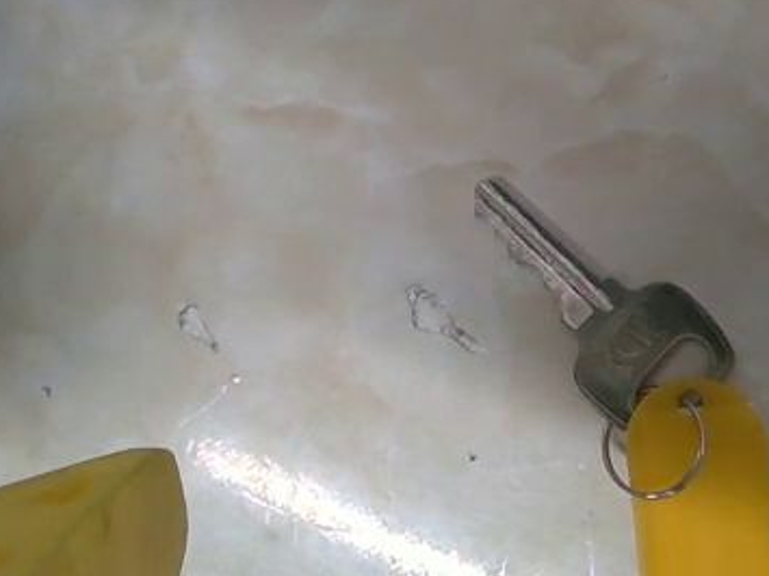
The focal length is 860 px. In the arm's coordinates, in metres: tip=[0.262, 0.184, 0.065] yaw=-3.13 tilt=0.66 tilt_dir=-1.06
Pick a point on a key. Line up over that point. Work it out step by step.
Key: at (614, 319)
Spot straight below the gripper: (588, 413)
Gap right in the image: about 0.004 m
Gap up in the image: about 0.015 m
Image right, in the arm's axes = (cos(yaw), sin(yaw)) = (cos(-3.13), sin(-3.13)) = (-1.000, -0.012)
Image up, in the arm's axes = (-sin(yaw), cos(yaw)) = (0.012, -1.000)
Move = gap right * image right + gap up * image up = 0.004 * (-1.000, -0.012) + 0.015 * (0.012, -1.000) = (-0.004, -0.015) m
Goal = tip + move = (0.262, 0.184) + (-0.004, -0.015) = (0.258, 0.169) m
Length of the move = sqrt((-0.004)^2 + (-0.015)^2) = 0.016 m
Lined up before the move (within 0.02 m)? 0.016 < 0.02, so yes
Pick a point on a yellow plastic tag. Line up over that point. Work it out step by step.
Yellow plastic tag: at (700, 531)
Spot straight below the gripper: (588, 413)
Gap right in the image: about 0.018 m
Gap up in the image: about -0.017 m
Image right, in the arm's axes = (cos(yaw), sin(yaw)) = (cos(-3.13), sin(-3.13)) = (-1.000, -0.012)
Image up, in the arm's axes = (-sin(yaw), cos(yaw)) = (0.012, -1.000)
Move = gap right * image right + gap up * image up = 0.018 * (-1.000, -0.012) + (-0.017) * (0.012, -1.000) = (-0.018, 0.017) m
Goal = tip + move = (0.262, 0.184) + (-0.018, 0.017) = (0.244, 0.201) m
Length of the move = sqrt((-0.018)^2 + 0.017^2) = 0.025 m
Lined up before the move (within 0.02 m)? 0.025 >= 0.02, so no
